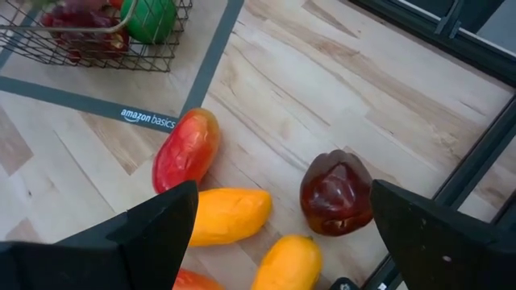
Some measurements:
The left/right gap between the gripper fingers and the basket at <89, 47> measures 0.27 meters to the left.
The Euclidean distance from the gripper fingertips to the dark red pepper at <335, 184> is 0.15 meters.
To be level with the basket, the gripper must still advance 0.32 meters.
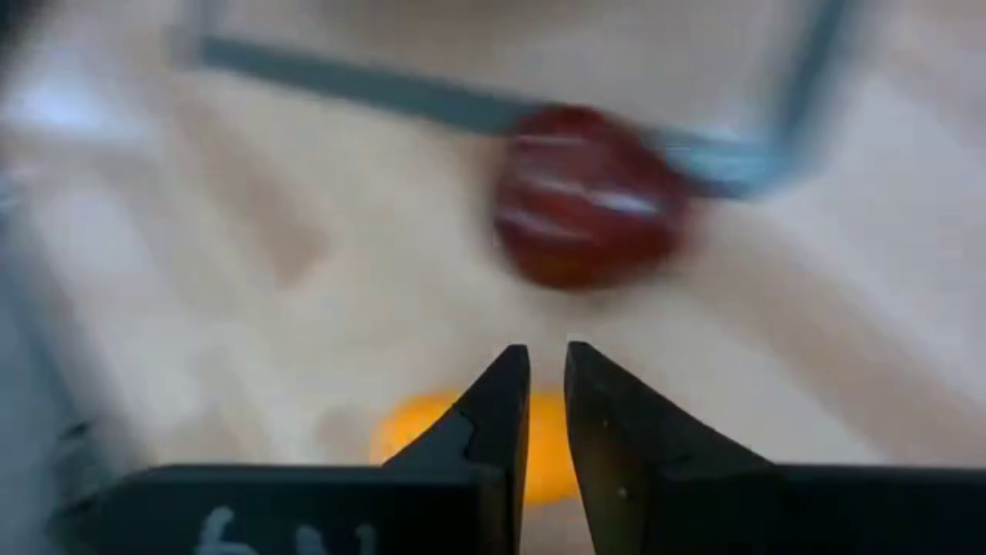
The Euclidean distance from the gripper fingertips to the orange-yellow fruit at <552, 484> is 0.11 meters.
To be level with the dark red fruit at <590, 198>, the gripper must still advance 0.09 meters.
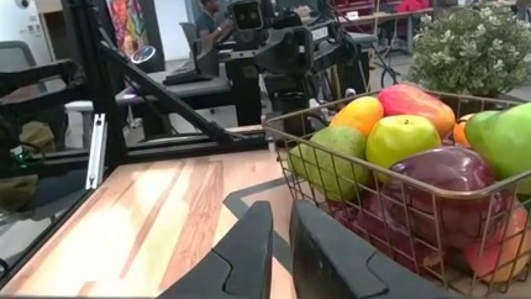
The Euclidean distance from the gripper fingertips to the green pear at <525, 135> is 0.28 meters.
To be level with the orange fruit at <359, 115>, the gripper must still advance 0.31 meters.
